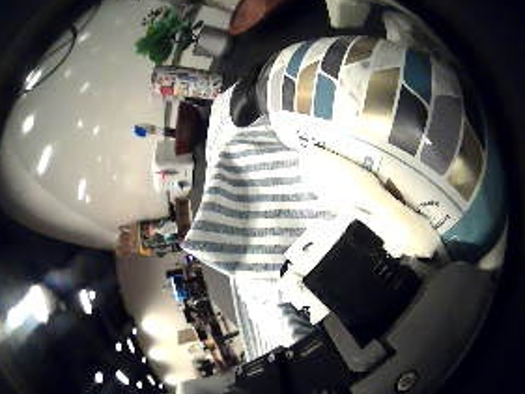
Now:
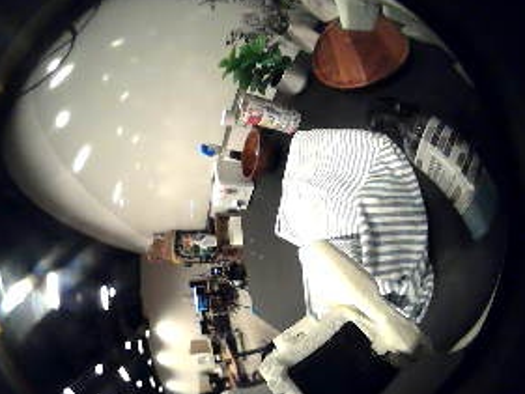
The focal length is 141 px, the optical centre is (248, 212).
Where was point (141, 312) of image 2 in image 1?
[124, 311]
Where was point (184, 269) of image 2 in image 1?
[158, 261]
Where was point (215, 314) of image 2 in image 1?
[196, 301]
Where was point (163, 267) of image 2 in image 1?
[136, 261]
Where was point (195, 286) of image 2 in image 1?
[172, 276]
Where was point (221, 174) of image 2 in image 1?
[158, 155]
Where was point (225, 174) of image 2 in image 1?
[161, 155]
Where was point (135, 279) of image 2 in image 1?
[112, 278]
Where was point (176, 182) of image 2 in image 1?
[127, 169]
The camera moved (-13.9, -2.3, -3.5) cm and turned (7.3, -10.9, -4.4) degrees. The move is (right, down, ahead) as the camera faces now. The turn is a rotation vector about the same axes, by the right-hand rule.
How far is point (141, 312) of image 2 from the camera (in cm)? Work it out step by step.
In image 1: (124, 311)
Lens distortion: too large to triangulate
Depth ≈ 391.5 cm
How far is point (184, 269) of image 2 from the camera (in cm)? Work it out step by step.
In image 1: (158, 261)
Lens distortion: too large to triangulate
Depth ≈ 519.6 cm
